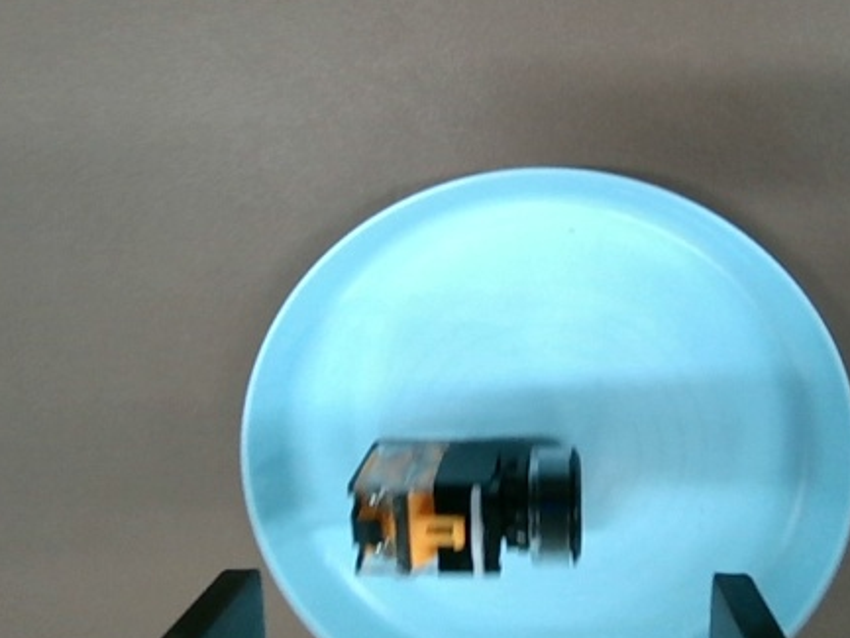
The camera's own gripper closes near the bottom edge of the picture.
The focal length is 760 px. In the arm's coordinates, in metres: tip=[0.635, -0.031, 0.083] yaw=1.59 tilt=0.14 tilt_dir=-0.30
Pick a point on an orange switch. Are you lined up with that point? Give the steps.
Orange switch: pixel (466, 513)
Where the gripper would land: (505, 509)
Offset right in the image: about -0.011 m
Offset up in the image: about -0.001 m
Image right, in the arm's axes = (cos(yaw), sin(yaw)) = (cos(1.59), sin(1.59)) = (-0.019, 1.000)
Image up, in the arm's axes = (-sin(yaw), cos(yaw)) = (-1.000, -0.019)
Move = offset right * image right + offset up * image up = -0.011 * (-0.019, 1.000) + (-0.001) * (-1.000, -0.019) = (0.001, -0.011) m
New position = tip + move = (0.635, -0.031) + (0.001, -0.011) = (0.636, -0.042) m
Distance to move = sqrt(0.001^2 + (-0.011)^2) = 0.011 m
Lined up (within 0.02 m)? 0.011 < 0.02, so yes
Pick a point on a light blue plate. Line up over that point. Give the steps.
Light blue plate: pixel (548, 230)
Where the gripper would land: (505, 509)
Offset right in the image: about 0.012 m
Offset up in the image: about 0.076 m
Image right, in the arm's axes = (cos(yaw), sin(yaw)) = (cos(1.59), sin(1.59)) = (-0.019, 1.000)
Image up, in the arm's axes = (-sin(yaw), cos(yaw)) = (-1.000, -0.019)
Move = offset right * image right + offset up * image up = 0.012 * (-0.019, 1.000) + 0.076 * (-1.000, -0.019) = (-0.076, 0.011) m
New position = tip + move = (0.635, -0.031) + (-0.076, 0.011) = (0.559, -0.020) m
Distance to move = sqrt((-0.076)^2 + 0.011^2) = 0.077 m
Already lined up (within 0.02 m)? 0.077 >= 0.02, so no
